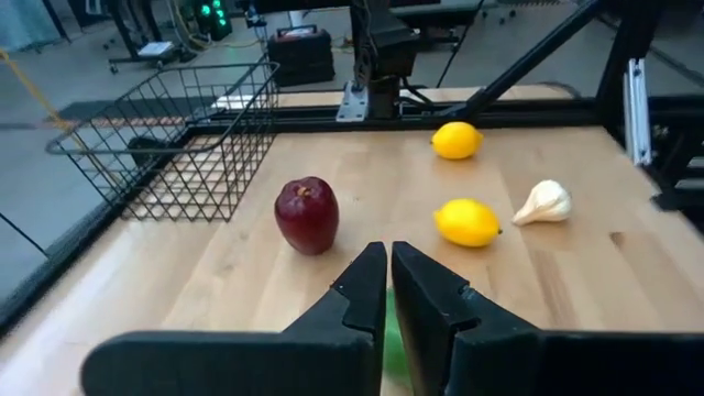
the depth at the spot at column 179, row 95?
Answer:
3318 mm
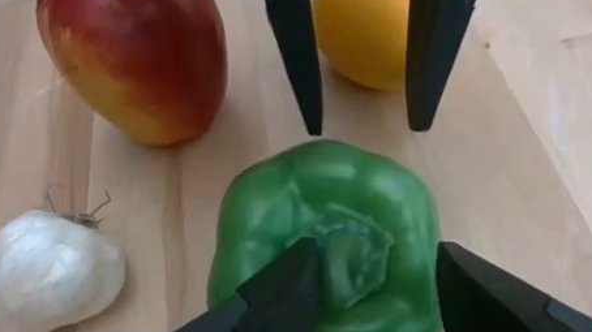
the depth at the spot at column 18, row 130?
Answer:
252 mm
